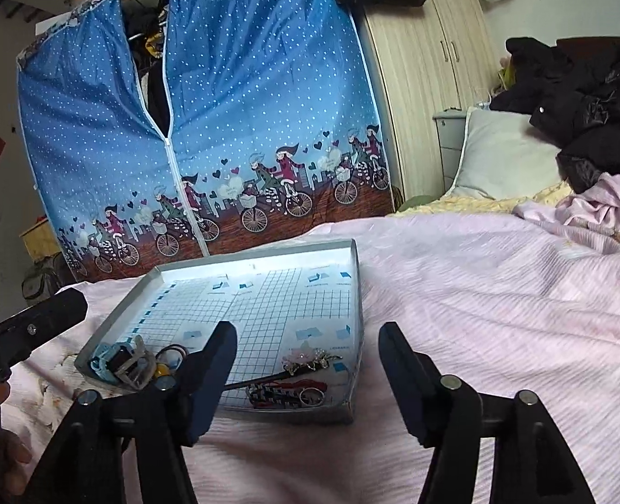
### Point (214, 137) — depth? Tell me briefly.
It's roughly 88.6 cm from the lens.

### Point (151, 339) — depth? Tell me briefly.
It's roughly 31.9 cm from the lens.

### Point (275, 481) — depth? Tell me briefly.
It's roughly 14.2 cm from the lens.

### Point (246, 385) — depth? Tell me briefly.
It's roughly 23.6 cm from the lens.

